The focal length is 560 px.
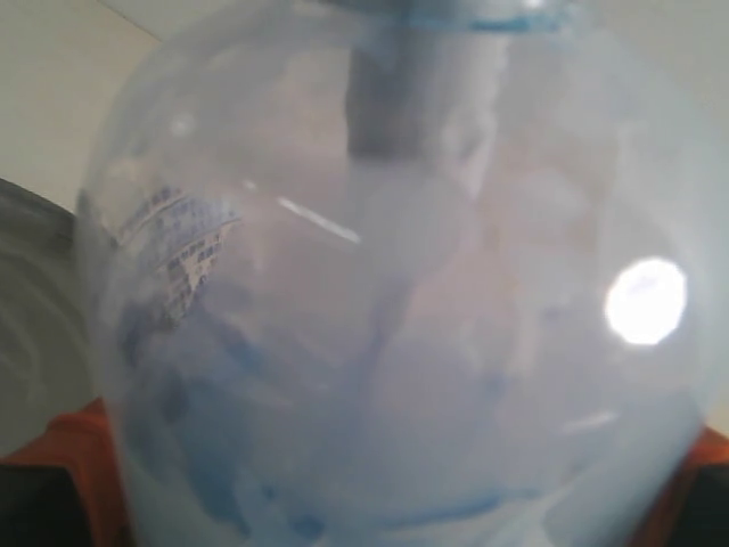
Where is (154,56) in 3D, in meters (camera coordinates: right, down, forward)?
(-0.176, -0.164, 0.477)

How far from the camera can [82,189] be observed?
1.049ft

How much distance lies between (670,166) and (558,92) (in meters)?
0.095

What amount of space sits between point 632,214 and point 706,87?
0.358ft

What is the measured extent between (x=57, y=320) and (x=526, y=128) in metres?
0.305

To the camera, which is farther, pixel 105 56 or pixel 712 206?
pixel 105 56

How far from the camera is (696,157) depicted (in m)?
0.406

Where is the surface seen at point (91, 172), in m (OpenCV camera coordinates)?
(-0.160, -0.046, 0.333)

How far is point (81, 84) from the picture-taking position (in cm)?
40.8

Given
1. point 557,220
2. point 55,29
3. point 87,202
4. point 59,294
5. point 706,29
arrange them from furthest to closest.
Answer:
point 55,29, point 706,29, point 557,220, point 87,202, point 59,294

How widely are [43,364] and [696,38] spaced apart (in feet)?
1.422

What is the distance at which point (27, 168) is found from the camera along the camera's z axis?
311 mm

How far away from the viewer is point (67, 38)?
45.4cm

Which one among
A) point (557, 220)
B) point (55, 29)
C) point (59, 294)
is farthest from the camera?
point (55, 29)

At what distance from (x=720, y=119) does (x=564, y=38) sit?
0.123 metres

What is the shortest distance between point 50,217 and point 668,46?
0.404 meters

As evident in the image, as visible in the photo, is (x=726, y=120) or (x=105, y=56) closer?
(x=726, y=120)

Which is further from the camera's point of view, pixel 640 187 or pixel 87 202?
pixel 640 187

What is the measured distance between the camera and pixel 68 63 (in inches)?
16.70

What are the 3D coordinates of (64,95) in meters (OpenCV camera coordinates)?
(-0.204, -0.107, 0.387)

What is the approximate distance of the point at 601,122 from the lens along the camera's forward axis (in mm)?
401

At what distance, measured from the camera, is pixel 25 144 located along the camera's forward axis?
32.7 centimetres

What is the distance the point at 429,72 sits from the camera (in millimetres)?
377
